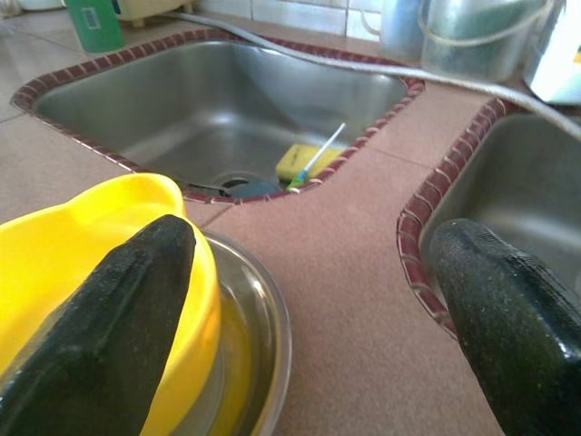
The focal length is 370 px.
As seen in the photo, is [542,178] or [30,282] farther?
[542,178]

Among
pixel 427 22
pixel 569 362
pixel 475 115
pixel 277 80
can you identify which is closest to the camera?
pixel 569 362

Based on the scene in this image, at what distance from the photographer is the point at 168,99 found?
1.981 ft

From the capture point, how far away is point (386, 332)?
17.7 centimetres

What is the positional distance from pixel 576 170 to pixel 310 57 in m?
0.343

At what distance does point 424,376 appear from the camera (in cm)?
16.1

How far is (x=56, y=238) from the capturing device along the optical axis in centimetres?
15.8

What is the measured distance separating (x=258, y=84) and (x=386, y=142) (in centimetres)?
34.3

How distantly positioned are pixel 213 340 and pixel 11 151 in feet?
1.040

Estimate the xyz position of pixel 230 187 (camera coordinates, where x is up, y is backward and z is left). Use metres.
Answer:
(0.036, -0.539, 0.089)

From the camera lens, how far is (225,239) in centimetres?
22.7

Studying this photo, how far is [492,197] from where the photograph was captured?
433 mm

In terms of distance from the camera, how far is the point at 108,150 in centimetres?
32.2

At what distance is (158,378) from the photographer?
0.246ft

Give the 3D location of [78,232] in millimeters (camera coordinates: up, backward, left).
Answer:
(-9, -163, 95)

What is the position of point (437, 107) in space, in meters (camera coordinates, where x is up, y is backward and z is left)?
(0.104, -0.364, -0.147)

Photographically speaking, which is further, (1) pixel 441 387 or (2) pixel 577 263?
(2) pixel 577 263

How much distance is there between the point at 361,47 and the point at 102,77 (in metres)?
0.368

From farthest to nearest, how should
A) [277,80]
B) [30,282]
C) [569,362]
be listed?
1. [277,80]
2. [30,282]
3. [569,362]

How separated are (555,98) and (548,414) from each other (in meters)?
0.393

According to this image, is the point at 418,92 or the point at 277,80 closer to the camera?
the point at 418,92

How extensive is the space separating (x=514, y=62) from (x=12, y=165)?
1.562 ft

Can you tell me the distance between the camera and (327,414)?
15.0 centimetres
